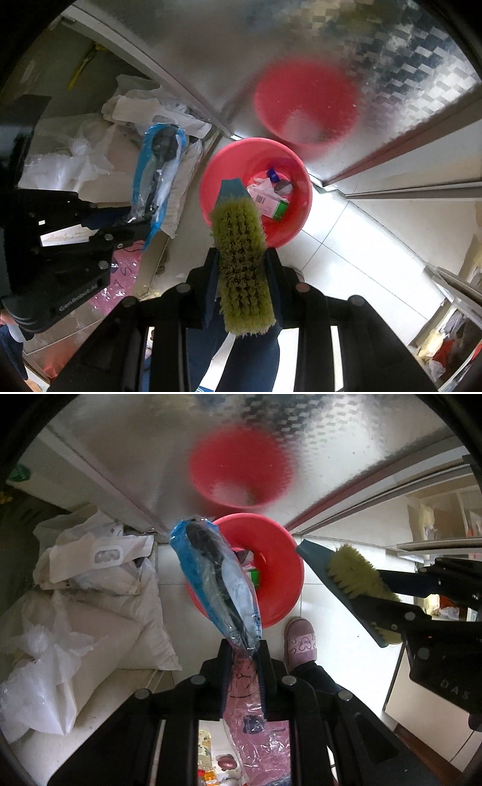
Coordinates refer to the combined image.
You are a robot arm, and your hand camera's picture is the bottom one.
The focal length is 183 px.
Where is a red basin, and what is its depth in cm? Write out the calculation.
Position in the image: (289, 575)
Endpoints: (245, 512), (291, 609)
Span in pixels = sqrt((291 - 245)**2 + (609 - 512)**2) = 107 px
True span ~ 19.8 cm
Depth = focal length * true span / span in pixels = 183 * 19.8 / 107 = 33.9 cm
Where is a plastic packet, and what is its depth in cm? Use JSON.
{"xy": [216, 578], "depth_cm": 8.7}
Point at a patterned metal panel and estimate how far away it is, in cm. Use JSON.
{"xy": [241, 439], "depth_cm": 11.7}
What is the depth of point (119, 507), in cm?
20.1
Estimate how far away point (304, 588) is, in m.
0.567
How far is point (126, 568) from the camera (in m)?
0.326
